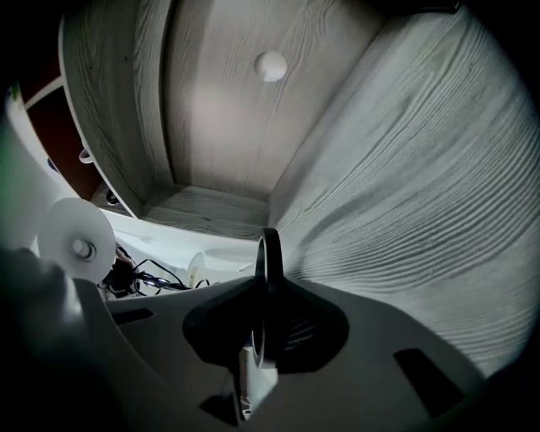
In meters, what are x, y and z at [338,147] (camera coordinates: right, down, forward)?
(0.093, -0.092, 0.146)

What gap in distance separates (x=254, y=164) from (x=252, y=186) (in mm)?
71

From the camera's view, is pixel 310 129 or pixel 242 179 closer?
pixel 310 129

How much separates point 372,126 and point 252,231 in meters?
0.31

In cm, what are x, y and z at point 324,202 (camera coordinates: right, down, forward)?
(7.3, -1.8, 16.2)

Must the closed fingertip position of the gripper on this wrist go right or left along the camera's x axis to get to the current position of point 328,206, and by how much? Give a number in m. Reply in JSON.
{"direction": "right", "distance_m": 0.082}

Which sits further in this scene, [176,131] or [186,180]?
[186,180]

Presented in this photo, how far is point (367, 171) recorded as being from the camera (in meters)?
0.11

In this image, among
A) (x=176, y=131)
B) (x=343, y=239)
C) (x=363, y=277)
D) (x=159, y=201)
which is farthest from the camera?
(x=159, y=201)

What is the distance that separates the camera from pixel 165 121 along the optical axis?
0.17m

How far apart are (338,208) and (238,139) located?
8.69 inches

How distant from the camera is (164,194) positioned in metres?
0.28

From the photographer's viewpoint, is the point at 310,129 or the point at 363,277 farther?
the point at 310,129

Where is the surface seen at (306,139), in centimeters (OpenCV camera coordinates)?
(7.3, -15.0, 22.4)

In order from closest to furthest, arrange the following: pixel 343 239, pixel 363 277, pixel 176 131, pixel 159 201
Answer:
1. pixel 363 277
2. pixel 343 239
3. pixel 176 131
4. pixel 159 201

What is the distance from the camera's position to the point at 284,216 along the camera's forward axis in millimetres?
261

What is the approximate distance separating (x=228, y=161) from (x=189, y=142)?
0.09m

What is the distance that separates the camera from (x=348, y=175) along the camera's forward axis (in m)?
0.13

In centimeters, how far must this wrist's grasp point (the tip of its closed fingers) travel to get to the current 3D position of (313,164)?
18.1

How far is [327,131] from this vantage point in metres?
0.17

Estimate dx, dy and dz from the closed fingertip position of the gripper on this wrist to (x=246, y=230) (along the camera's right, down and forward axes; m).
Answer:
(-0.051, -0.014, 0.216)

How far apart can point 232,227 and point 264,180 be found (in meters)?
0.14

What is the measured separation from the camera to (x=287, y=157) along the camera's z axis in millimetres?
264

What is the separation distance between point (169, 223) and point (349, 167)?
14.64 inches

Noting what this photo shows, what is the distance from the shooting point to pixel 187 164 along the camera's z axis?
0.867 feet

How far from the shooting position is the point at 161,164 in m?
0.24
